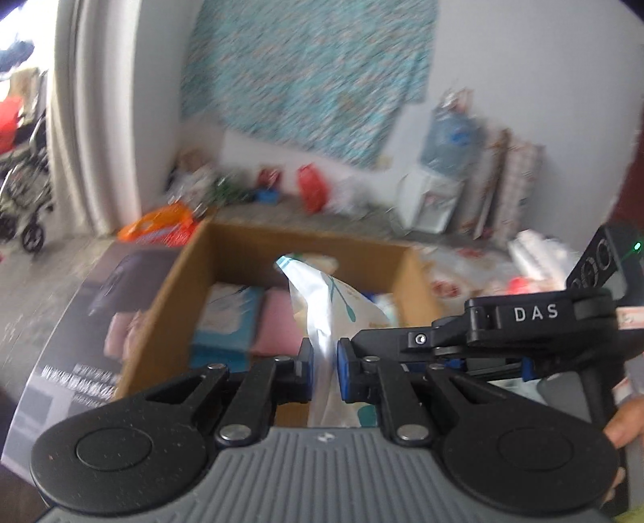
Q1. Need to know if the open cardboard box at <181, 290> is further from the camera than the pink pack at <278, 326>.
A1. no

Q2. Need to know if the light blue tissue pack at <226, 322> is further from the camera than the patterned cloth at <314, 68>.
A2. no

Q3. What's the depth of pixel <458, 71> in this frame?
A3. 1.378 m

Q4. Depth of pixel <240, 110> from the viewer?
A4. 1.528 m

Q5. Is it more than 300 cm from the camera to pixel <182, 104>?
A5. no

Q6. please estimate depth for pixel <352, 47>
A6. 1.340 m

